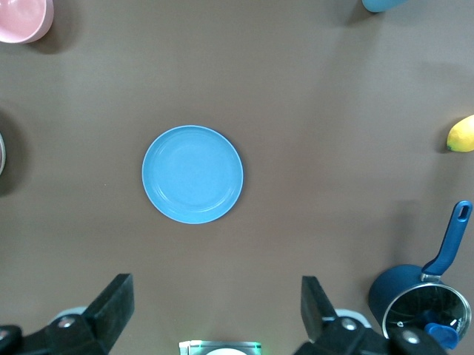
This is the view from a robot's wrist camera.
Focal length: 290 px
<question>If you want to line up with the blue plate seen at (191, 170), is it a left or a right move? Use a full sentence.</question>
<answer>To reach the blue plate seen at (191, 170), the hand has to go left.</answer>
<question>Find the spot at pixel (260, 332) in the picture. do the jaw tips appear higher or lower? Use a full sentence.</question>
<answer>In the picture, the jaw tips appear higher than the spot at pixel (260, 332).</answer>
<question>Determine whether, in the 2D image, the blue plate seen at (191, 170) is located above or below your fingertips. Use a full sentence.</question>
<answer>The blue plate seen at (191, 170) appears above the fingertips in the 2D image.</answer>
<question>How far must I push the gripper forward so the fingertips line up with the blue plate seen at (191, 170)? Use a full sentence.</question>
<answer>Along the tool axis, the blue plate seen at (191, 170) sits beyond the tool tip by 16.8in.</answer>
